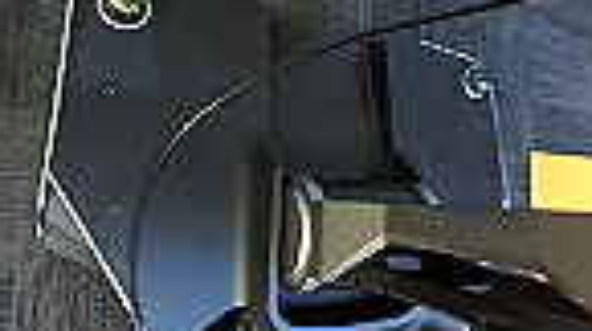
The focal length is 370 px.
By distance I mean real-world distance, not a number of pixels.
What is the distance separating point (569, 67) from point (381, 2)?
765 mm

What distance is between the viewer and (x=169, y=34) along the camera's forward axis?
43.2 cm

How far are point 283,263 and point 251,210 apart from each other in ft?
0.23

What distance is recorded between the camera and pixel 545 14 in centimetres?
118.0

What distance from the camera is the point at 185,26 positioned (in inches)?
17.43

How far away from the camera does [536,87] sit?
1.14m

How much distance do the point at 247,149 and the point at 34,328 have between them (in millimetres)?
473

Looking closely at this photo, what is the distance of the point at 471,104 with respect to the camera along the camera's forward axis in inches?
24.49

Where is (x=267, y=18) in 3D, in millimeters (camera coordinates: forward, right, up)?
(493, -38, 197)

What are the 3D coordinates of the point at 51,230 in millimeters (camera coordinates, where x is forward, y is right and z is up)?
(410, -273, -73)

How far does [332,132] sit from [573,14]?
4.067 feet

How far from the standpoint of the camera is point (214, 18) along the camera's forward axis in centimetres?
46.1

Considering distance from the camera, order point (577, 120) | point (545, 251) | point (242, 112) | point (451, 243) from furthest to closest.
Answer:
1. point (577, 120)
2. point (242, 112)
3. point (451, 243)
4. point (545, 251)

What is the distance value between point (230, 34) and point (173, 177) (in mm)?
197

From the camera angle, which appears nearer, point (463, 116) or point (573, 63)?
point (463, 116)

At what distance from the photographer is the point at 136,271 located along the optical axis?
368mm

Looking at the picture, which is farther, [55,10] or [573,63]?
[573,63]

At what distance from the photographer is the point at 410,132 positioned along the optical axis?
550 mm

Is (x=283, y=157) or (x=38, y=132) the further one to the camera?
(x=38, y=132)

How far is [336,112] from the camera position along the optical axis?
0.55 metres

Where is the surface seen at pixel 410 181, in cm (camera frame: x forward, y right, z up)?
(50.6, 15.9, -2.3)

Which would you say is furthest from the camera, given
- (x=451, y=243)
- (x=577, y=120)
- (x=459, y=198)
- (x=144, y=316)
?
(x=577, y=120)

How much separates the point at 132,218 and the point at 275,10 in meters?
0.59
